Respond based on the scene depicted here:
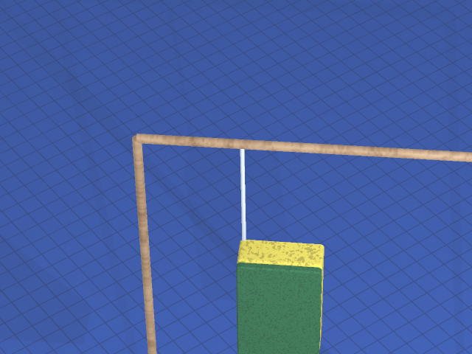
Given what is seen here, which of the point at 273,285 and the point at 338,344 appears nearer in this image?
the point at 273,285

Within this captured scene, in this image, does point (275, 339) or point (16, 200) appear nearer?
point (275, 339)

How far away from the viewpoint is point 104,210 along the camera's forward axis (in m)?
1.690

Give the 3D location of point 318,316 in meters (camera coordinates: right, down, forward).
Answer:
(0.057, 0.096, 1.274)

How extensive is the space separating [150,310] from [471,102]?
577 millimetres

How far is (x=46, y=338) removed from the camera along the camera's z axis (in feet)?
5.167

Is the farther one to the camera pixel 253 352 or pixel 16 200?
pixel 16 200

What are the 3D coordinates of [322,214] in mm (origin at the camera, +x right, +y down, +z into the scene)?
(79, 35, 1681)

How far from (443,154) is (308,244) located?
12.6 cm

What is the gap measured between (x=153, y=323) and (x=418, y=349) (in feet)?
1.025

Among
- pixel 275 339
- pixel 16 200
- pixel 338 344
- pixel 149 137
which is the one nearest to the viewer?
pixel 149 137

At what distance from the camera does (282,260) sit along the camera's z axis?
49.38 inches

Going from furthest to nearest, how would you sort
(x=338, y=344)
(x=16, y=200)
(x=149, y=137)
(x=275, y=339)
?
(x=16, y=200), (x=338, y=344), (x=275, y=339), (x=149, y=137)

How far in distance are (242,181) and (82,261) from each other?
441 millimetres

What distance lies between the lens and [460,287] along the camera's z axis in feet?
5.284

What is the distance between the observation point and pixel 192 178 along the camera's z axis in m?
1.720

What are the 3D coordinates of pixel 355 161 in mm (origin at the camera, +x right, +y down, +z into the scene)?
(113, -15, 1734)

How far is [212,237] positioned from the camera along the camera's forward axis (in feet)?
5.451

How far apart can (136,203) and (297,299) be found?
45.5cm

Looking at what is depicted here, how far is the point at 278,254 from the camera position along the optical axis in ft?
4.130

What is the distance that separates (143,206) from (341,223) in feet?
1.469

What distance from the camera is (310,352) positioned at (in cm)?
130.1

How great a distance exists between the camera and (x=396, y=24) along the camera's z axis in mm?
1886
